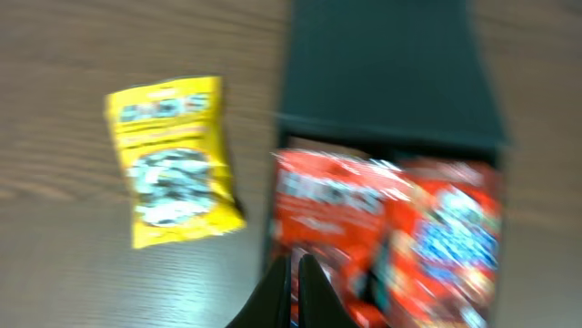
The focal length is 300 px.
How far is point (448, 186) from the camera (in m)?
0.237
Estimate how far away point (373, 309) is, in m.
0.250
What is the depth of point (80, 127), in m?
0.313
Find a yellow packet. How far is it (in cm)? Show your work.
Position in the image: (162, 115)
Edge pixels: (160, 83), (186, 239)
Apparent size = √((186 - 160)² + (239 - 83)²) = 158 px
Real size ≈ 16.4 cm
Distance = focal length · real size / apparent size = 300 · 16.4 / 158 = 31.1 cm
